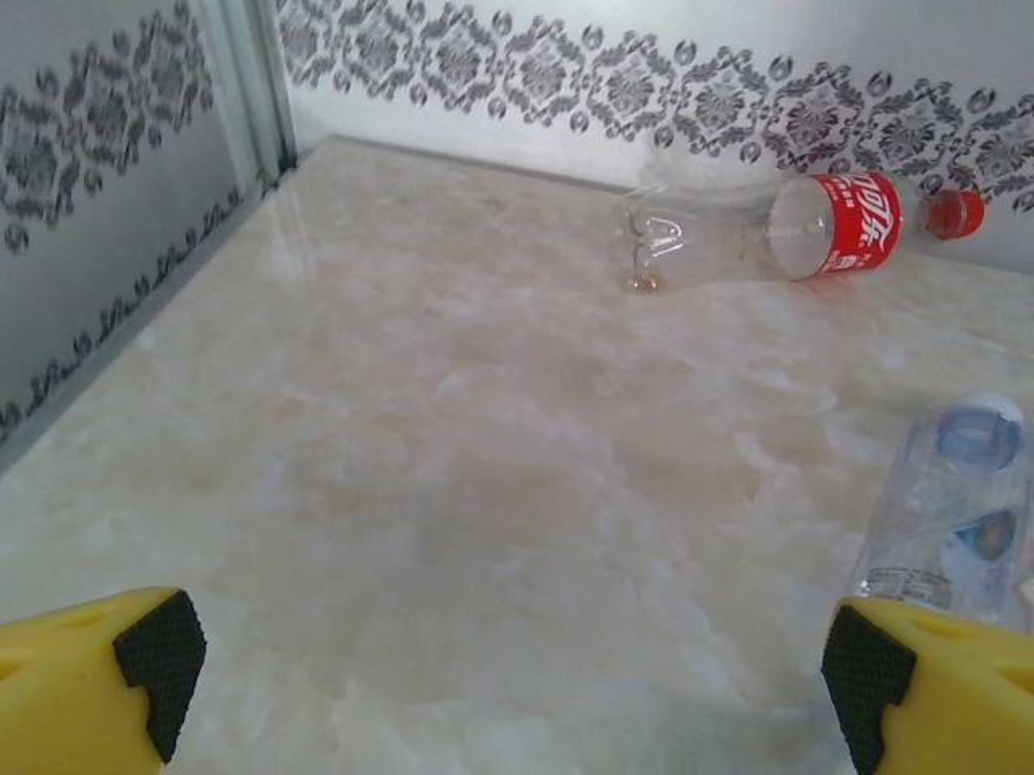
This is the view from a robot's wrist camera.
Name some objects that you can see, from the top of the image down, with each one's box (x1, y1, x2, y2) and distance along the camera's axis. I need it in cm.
clear plastic water bottle: [617, 173, 984, 291], 37.8 cm
clear plastic water bottle: [850, 394, 1031, 630], 28.8 cm

